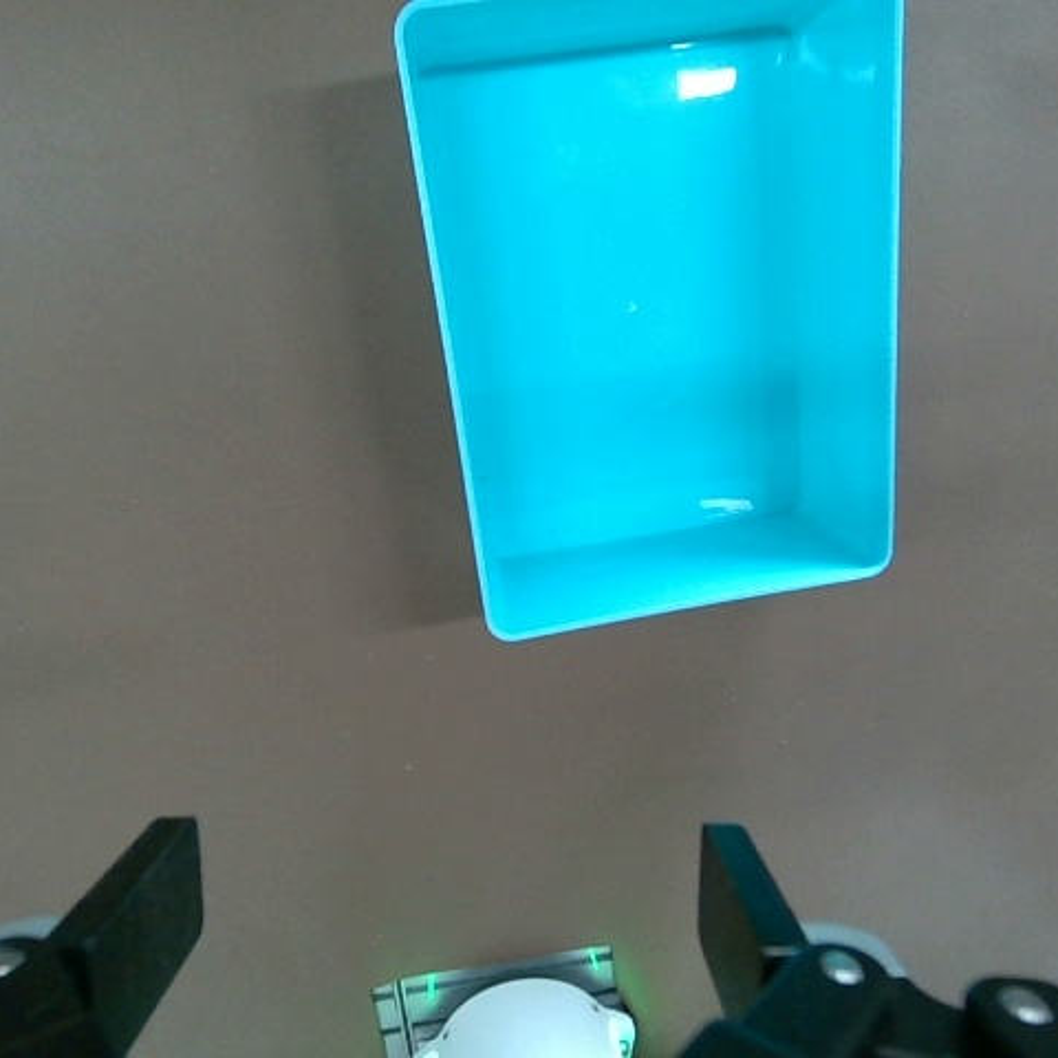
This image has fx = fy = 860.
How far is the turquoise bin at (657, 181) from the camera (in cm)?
48.8
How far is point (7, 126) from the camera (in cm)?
45.8
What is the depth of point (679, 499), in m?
0.578
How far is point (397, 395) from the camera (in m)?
0.531
